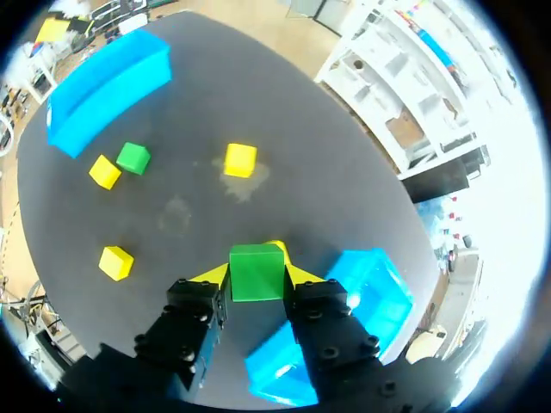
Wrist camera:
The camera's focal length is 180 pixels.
### Depth of point (404, 168) from the viewer in centimetres? Roughly is fine. Digits only.
118

### The loose green cube at (133, 157) is how far from the camera in centimetres? Roughly is fine. Digits only.
17

### Which of the two, point (152, 261) or the held green cube at (256, 268), is further from the camera?
point (152, 261)

### Find the distance between point (325, 291) and the camera. (Unit: centimetres) Roughly is fine. Digits only.
8

